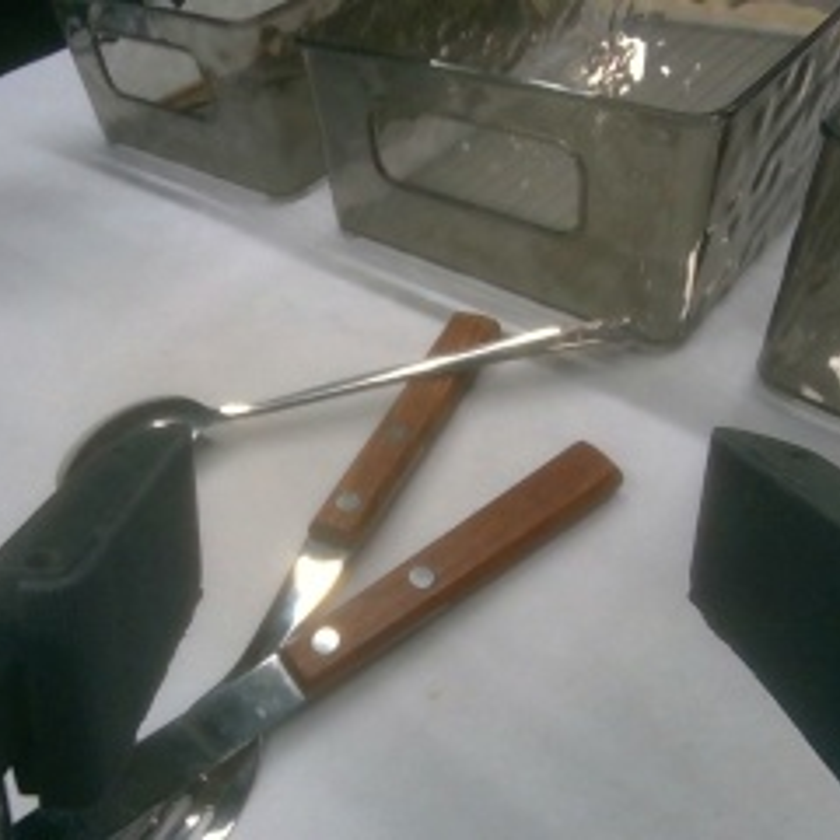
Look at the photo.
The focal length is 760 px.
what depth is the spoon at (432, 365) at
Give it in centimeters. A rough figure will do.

The distance from the camera to the spoon at (432, 365) is 23 centimeters.

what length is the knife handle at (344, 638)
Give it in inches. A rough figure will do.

Along its longest axis, the knife handle at (344, 638) measures 4 inches.

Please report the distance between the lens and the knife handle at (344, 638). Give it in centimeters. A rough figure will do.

The estimated depth of the knife handle at (344, 638) from the camera is 17 centimeters.

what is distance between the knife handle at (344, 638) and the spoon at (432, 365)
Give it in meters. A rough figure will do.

Straight-line distance, the knife handle at (344, 638) to the spoon at (432, 365): 0.09 meters.

